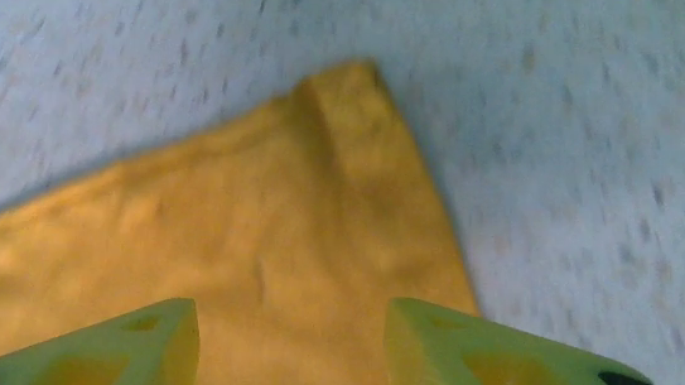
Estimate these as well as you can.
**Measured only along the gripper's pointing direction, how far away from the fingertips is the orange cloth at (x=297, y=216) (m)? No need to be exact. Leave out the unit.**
0.04

